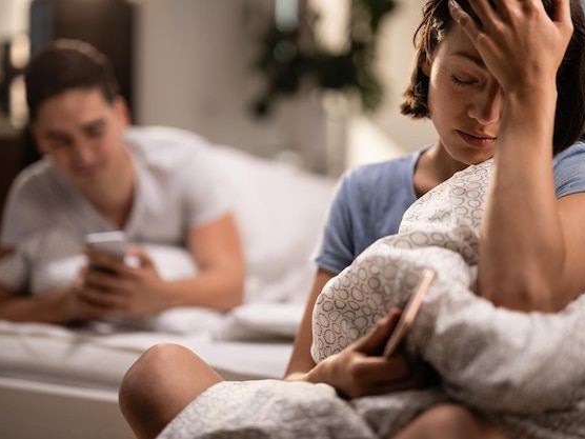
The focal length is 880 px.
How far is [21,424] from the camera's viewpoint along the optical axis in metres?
1.52

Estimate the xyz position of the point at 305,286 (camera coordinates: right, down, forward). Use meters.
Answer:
(0.03, 0.15, 2.01)

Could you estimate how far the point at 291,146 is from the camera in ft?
16.3

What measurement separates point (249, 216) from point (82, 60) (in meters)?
0.58

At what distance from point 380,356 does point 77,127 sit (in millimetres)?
1189

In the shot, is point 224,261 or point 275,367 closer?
point 275,367

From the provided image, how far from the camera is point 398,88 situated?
4800 millimetres

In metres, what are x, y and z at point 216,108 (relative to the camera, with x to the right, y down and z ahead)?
(-0.41, -0.60, 4.75)

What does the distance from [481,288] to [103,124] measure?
124 cm

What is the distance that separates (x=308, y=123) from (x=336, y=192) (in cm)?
365

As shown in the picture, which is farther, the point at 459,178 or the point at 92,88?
the point at 92,88

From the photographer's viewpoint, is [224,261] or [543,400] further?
[224,261]

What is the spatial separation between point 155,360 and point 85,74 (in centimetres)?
109

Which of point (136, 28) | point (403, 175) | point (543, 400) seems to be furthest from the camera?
point (136, 28)

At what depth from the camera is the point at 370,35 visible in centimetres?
413

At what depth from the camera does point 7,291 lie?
73.2 inches

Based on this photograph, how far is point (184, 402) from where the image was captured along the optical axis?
86 cm

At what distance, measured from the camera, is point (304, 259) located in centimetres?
217

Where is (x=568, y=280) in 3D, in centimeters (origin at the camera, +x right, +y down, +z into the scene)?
(24, 5, 78)

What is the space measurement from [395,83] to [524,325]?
4.13 m

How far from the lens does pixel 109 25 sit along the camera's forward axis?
3870 millimetres

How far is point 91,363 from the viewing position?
1.55 metres

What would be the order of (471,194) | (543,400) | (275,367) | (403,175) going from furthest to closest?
(275,367) > (403,175) > (471,194) > (543,400)
